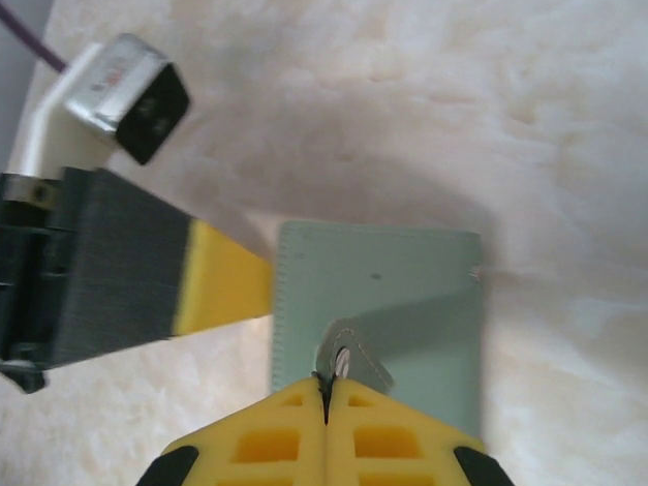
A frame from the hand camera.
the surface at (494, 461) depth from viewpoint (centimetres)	5.9
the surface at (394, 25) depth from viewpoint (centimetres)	21.3
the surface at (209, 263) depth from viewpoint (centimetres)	12.7
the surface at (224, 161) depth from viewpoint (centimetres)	26.9
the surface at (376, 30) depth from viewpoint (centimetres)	21.9
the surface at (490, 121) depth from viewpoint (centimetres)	17.6
